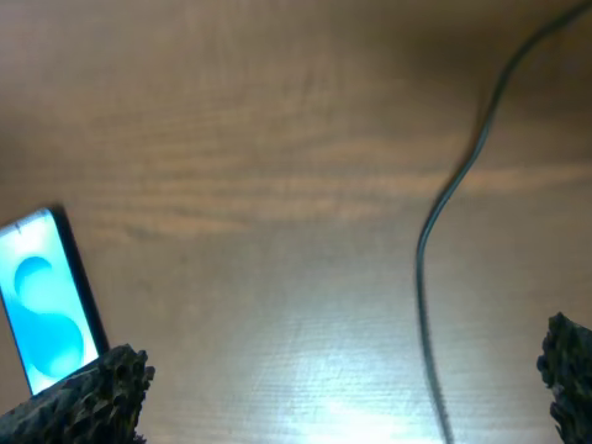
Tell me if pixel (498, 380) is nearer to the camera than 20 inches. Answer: yes
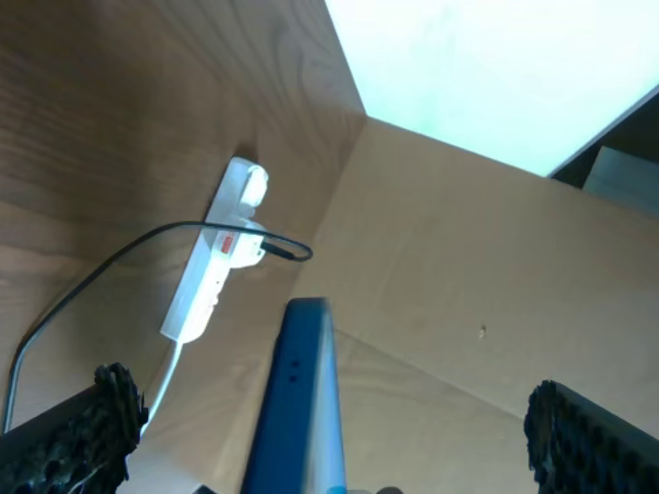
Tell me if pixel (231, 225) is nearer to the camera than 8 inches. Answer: no
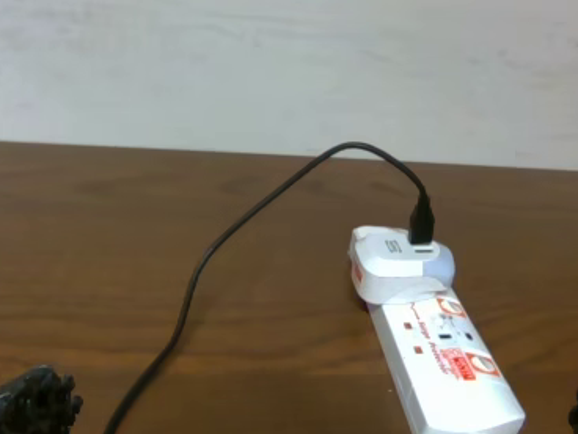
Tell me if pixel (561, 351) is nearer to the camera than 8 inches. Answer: no
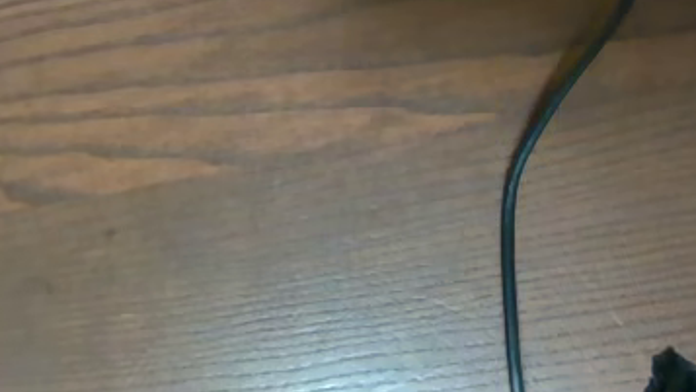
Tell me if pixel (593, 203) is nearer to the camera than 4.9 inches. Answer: no
